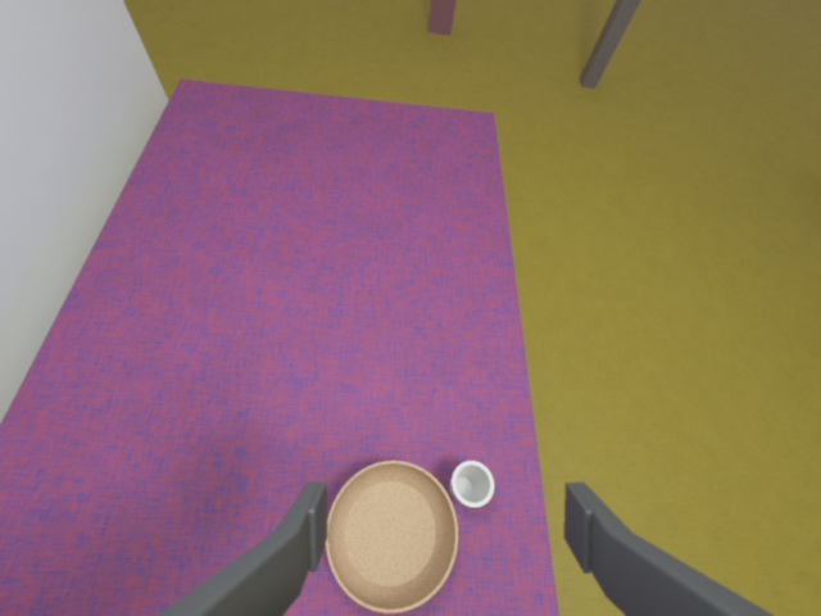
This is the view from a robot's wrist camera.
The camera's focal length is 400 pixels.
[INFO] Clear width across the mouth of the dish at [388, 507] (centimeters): 13
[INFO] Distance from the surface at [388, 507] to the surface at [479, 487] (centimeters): 11
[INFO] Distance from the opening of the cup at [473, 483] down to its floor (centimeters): 5
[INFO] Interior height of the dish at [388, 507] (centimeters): 4
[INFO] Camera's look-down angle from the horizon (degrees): 60
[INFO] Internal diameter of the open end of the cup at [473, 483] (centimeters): 4
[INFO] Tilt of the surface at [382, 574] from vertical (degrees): 90
